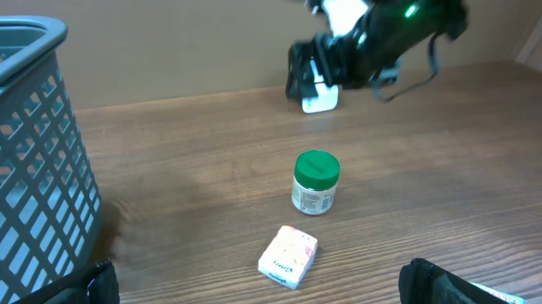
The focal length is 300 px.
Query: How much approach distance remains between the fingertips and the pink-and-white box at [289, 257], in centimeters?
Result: 23.5 cm
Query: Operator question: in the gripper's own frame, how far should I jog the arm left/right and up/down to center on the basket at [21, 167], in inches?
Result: 8.3 in to the left; 1.7 in down
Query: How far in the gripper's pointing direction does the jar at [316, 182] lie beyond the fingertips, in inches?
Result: 12.1 in
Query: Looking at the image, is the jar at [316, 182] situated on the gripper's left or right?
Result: right
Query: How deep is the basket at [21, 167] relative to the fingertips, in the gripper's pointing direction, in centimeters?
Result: 16.3 cm
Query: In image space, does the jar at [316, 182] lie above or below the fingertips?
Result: above
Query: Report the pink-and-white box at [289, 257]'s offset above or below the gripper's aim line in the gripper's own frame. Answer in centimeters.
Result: 20.9 cm down
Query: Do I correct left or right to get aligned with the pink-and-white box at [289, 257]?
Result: right
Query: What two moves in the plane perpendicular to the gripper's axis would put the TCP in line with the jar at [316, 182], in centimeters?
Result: 7.4 cm to the right; 13.6 cm down
